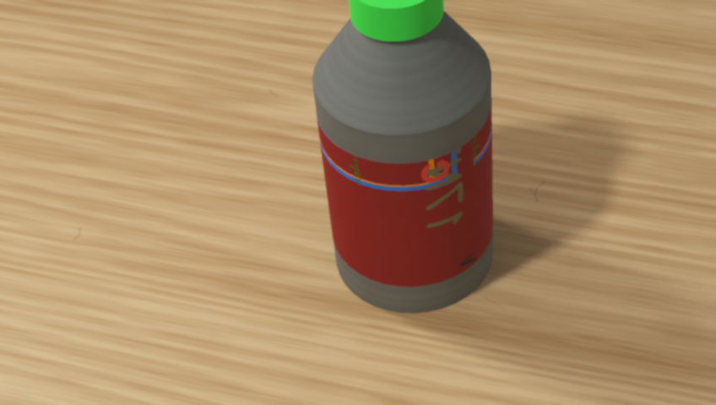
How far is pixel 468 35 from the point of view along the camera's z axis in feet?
1.52

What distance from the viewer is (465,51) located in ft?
1.49

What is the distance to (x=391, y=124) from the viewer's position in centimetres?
44.5

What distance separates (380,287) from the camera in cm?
50.3

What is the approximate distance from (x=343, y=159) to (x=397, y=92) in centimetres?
3.5

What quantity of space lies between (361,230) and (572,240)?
0.09 meters

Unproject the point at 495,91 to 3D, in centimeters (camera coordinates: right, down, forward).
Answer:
(5.8, -4.7, 59.0)

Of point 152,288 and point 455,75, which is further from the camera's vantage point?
point 152,288

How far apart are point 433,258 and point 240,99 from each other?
0.486 ft

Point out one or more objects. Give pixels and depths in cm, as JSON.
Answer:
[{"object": "bottle", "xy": [407, 154], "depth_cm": 45.2}]

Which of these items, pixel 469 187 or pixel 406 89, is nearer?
pixel 406 89

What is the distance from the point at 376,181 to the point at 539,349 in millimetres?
88

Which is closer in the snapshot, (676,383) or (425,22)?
(425,22)

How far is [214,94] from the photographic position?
602 mm

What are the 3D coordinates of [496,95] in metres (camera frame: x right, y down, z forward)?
(0.058, -0.045, 0.588)

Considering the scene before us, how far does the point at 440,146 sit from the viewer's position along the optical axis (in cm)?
45.3

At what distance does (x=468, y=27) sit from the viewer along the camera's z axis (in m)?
0.62

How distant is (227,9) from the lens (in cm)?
64.3
